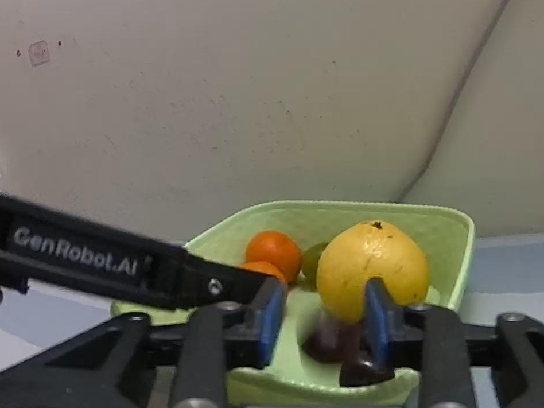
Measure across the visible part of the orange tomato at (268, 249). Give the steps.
Physical size ≈ 4.0 cm
Opposite edges: (250, 240), (300, 265)
Size in pixels = sqrt((300 - 250)^2 + (265 - 240)^2) = 56 px
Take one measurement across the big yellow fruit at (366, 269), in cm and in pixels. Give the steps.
Physical size ≈ 6.5 cm
Opposite edges: (316, 286), (422, 251)
Size in pixels = sqrt((422 - 316)^2 + (286 - 251)^2) = 112 px
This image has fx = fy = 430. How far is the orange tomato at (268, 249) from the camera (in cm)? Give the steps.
Distance = focal length * physical size / size in pixels = 430 * 4.0 / 56 = 30.7 cm
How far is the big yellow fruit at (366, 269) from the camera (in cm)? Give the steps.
Distance = focal length * physical size / size in pixels = 430 * 6.5 / 112 = 25.0 cm
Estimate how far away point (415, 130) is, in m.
0.33
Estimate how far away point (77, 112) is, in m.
0.41
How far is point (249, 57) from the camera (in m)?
0.34
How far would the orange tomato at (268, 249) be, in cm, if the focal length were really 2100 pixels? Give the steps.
Distance = focal length * physical size / size in pixels = 2100 * 4.0 / 56 = 150.0 cm
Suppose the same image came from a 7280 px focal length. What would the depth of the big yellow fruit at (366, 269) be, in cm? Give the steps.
Distance = focal length * physical size / size in pixels = 7280 * 6.5 / 112 = 422.5 cm
